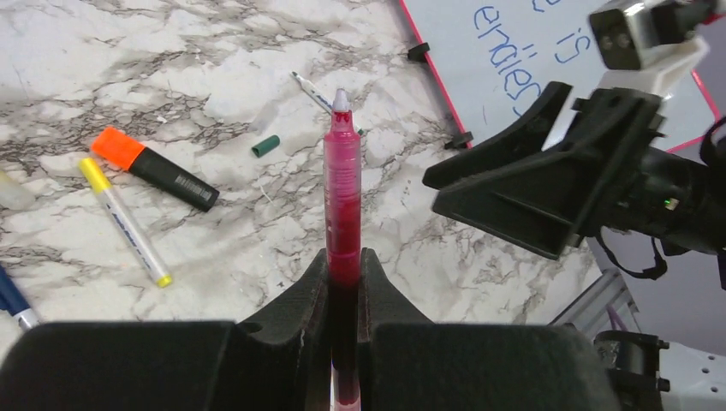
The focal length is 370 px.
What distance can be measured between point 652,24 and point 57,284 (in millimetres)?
430

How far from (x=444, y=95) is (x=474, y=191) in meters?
0.378

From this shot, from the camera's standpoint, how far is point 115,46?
0.348m

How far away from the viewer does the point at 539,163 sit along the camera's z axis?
0.677 feet

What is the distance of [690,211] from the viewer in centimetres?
23.0

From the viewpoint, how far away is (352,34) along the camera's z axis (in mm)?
529

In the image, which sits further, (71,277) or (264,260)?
(264,260)

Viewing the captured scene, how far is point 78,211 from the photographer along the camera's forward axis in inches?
11.59

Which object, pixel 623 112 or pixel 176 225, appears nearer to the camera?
pixel 623 112

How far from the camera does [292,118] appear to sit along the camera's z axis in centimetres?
42.9

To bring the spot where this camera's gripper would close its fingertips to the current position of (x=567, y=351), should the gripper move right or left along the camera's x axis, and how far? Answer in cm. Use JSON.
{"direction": "right", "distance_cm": 2.5}

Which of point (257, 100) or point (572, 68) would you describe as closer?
point (257, 100)

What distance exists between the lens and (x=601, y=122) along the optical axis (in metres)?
0.196

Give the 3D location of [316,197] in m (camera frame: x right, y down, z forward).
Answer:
(-0.056, -0.014, 0.416)

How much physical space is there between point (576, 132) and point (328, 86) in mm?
335

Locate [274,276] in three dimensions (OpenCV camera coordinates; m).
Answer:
(-0.090, 0.066, 0.363)

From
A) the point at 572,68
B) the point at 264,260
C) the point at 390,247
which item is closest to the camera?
the point at 264,260

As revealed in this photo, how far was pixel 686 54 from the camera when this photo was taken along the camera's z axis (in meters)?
0.210

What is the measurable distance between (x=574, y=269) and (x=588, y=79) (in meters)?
0.323

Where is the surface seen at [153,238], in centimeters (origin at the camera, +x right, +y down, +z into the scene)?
(-18.4, 2.5, 31.8)

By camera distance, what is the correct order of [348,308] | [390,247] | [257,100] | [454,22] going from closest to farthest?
1. [348,308]
2. [257,100]
3. [390,247]
4. [454,22]

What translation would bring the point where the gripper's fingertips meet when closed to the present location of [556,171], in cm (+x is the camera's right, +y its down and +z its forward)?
(11.7, -4.1, 6.3)

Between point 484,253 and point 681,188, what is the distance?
1.043ft

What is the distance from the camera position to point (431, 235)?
0.491 m

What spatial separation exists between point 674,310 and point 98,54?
91.3cm

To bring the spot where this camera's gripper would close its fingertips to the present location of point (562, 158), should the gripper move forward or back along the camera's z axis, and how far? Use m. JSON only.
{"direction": "forward", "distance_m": 0.057}

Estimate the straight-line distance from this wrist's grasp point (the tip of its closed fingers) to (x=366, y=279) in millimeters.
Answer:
44
